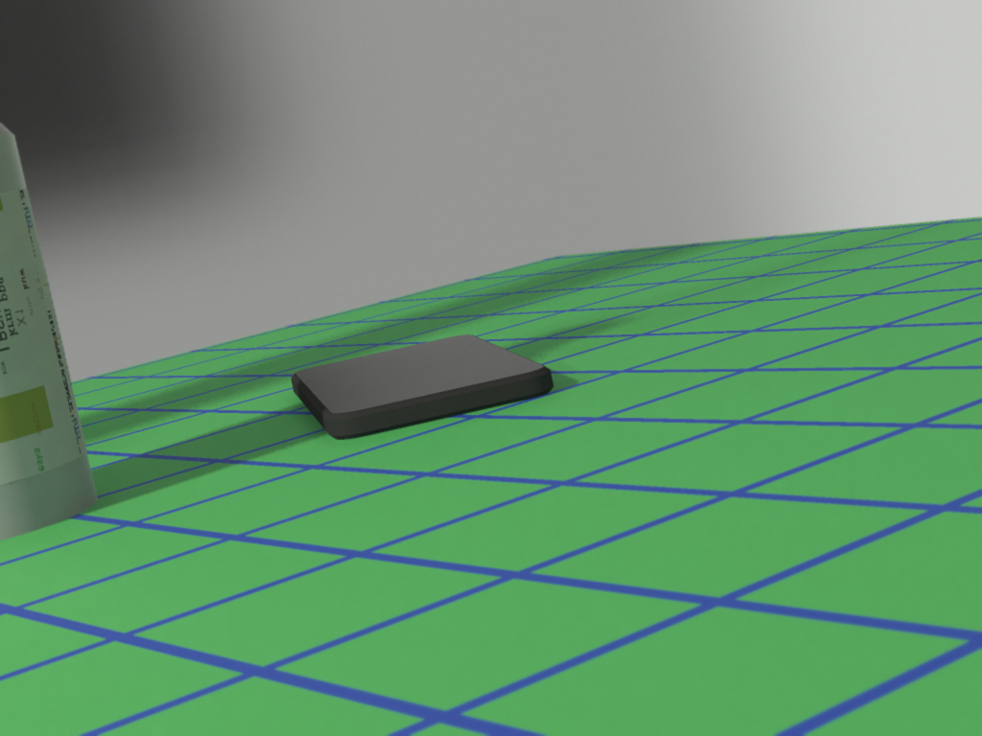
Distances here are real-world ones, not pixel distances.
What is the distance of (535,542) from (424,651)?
0.070m

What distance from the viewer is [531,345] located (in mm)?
731

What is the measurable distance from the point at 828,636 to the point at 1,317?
12.10 inches

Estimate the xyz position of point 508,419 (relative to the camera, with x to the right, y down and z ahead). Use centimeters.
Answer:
(0.5, 1.5, 56.7)

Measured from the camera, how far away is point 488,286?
102.1cm

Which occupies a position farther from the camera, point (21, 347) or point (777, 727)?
point (21, 347)

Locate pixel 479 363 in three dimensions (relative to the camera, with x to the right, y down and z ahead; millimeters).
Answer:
(-4, -1, 641)

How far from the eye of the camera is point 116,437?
70.5 centimetres

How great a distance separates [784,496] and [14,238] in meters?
0.250

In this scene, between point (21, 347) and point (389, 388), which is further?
point (389, 388)

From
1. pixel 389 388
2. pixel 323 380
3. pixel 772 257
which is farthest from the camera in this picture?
pixel 772 257

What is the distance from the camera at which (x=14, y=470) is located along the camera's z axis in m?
0.535

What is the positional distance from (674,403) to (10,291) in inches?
7.38

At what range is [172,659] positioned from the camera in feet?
1.192

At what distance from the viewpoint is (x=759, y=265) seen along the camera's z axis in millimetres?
852

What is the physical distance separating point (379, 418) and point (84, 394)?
0.329 m

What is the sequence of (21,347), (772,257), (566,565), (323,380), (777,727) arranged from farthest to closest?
(772,257)
(323,380)
(21,347)
(566,565)
(777,727)

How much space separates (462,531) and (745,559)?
0.090 metres

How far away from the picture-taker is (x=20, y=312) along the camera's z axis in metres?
0.540

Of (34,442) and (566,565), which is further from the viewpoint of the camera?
(34,442)

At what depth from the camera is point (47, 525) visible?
541 mm

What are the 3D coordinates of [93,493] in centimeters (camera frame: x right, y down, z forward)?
(-11.6, 3.7, 56.5)

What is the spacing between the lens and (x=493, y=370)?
61.8 centimetres
